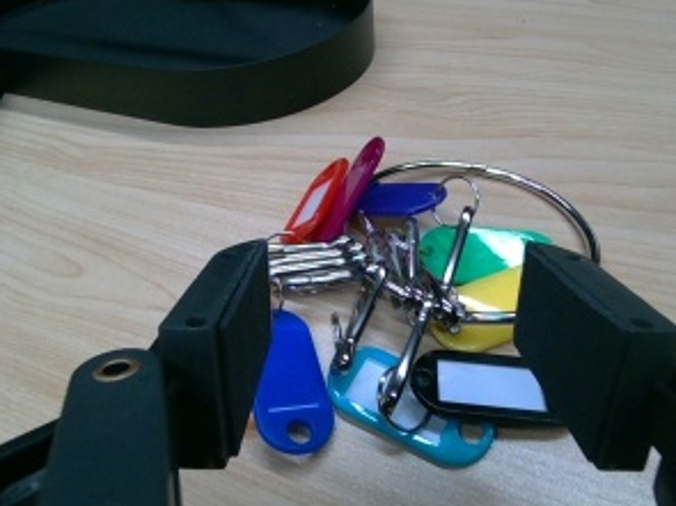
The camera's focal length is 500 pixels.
Under 5.1 in from the camera, the spot at pixel (53, 248)?
no
Depth check: which is nearer the camera, the spot at pixel (514, 459) or the spot at pixel (335, 99)?
the spot at pixel (514, 459)
Camera distance of the spot at pixel (569, 328)? Answer in inches.
3.2 in
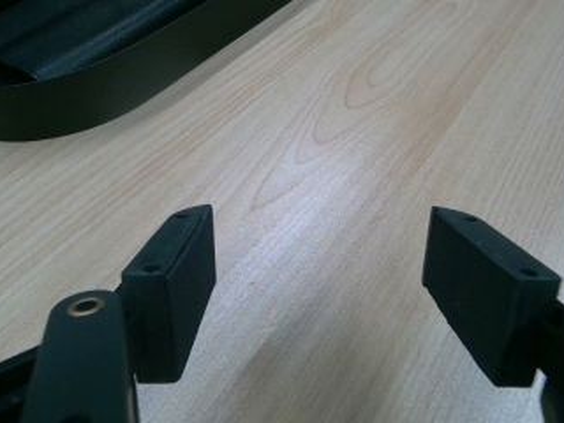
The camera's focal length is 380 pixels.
Under 10 in from the camera, the spot at pixel (136, 164)?
yes
Depth check: which is nearer the camera, the spot at pixel (277, 36) or the spot at pixel (59, 80)?
the spot at pixel (59, 80)
Camera distance of the spot at pixel (445, 74)? Answer in inches.
8.0 in
